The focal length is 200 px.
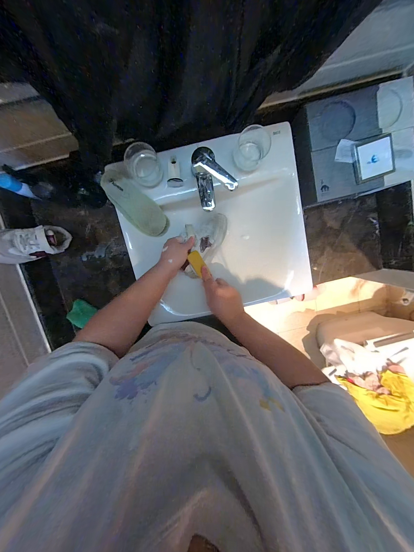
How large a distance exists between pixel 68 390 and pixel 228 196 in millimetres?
530

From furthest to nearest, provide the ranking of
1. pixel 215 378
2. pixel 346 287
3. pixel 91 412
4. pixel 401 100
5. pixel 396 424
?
1. pixel 346 287
2. pixel 396 424
3. pixel 401 100
4. pixel 215 378
5. pixel 91 412

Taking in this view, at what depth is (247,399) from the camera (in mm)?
232

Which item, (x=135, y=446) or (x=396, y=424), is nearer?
(x=135, y=446)

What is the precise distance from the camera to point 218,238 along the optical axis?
0.53 metres

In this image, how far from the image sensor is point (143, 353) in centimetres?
29.4

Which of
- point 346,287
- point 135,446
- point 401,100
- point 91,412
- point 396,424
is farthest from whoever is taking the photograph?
point 346,287

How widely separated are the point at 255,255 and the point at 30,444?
54.9 centimetres

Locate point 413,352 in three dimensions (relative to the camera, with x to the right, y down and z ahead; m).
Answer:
(1.212, 0.449, 1.156)

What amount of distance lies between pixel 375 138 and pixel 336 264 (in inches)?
13.73

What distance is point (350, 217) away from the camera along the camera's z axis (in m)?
0.63

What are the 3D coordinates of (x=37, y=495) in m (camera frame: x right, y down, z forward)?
(-0.119, 0.155, 0.139)

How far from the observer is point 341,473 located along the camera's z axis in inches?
7.23

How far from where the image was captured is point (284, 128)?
0.47 meters

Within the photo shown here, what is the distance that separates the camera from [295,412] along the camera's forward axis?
0.24 m

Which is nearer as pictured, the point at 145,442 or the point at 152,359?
the point at 145,442

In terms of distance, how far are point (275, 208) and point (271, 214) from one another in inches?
0.68

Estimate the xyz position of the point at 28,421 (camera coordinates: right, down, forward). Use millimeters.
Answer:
(-165, 135, 182)

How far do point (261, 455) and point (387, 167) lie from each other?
646 mm

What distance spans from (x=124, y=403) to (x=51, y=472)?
2.68 inches

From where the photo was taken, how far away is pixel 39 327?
0.57 meters

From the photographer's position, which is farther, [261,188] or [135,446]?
[261,188]

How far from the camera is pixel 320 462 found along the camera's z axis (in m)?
0.19
